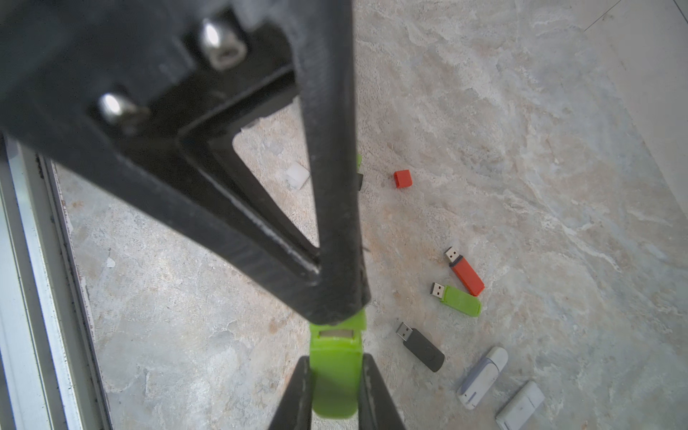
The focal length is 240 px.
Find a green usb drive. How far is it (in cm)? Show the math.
Location: (459, 300)
Edge pixels: (432, 288), (480, 310)
Size in the image = √((480 − 432)² + (310 − 288)²) = 53 px
True size ≈ 5.6 cm
Distance = focal length × true size ÷ size in the image = 240 × 5.6 ÷ 53 = 25.4 cm
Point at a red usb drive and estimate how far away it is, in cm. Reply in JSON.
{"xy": [459, 266], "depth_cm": 26.1}
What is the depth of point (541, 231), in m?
0.297
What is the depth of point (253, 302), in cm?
22.4
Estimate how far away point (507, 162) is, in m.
0.308
